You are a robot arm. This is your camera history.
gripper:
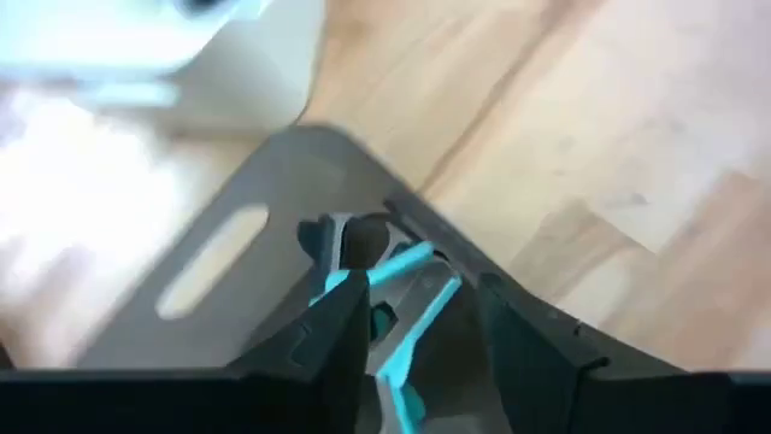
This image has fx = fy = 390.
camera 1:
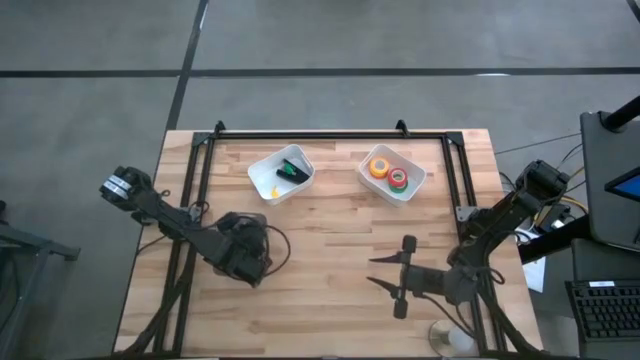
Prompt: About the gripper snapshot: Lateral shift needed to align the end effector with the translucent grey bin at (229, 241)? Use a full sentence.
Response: For the fingers to line up with the translucent grey bin at (229, 241), the hand should shift 10.4 centimetres to the left.

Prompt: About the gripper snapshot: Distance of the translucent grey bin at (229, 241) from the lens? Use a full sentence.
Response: The camera's distance to the translucent grey bin at (229, 241) comes out to 22.8 centimetres.

